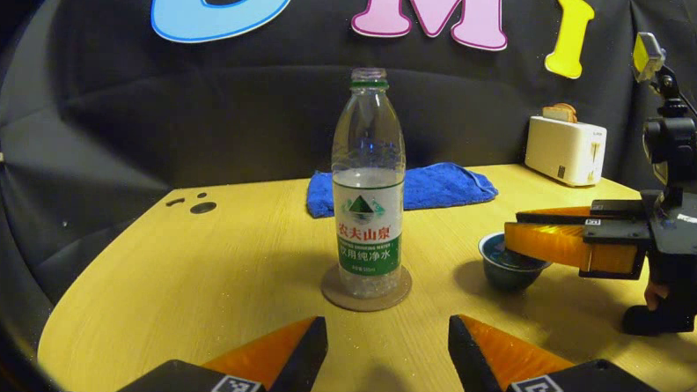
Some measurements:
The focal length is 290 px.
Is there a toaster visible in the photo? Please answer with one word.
Yes
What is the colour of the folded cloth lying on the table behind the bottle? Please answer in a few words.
Bright blue
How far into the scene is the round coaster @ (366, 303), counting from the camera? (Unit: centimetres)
26.1
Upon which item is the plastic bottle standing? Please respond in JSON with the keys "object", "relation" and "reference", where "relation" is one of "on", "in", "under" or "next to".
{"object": "plastic bottle", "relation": "on", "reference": "round coaster"}
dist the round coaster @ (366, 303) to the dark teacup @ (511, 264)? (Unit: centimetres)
15.1
